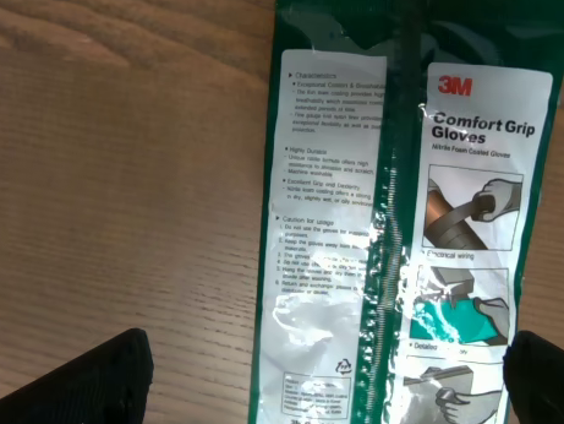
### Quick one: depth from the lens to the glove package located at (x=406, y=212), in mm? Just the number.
180

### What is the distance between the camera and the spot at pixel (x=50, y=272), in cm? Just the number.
22.3

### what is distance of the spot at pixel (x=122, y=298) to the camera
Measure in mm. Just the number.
220

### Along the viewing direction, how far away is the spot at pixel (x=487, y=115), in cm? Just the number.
17.4

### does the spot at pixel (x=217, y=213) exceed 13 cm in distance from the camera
Yes.

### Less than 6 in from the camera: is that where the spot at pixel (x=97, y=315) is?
No.

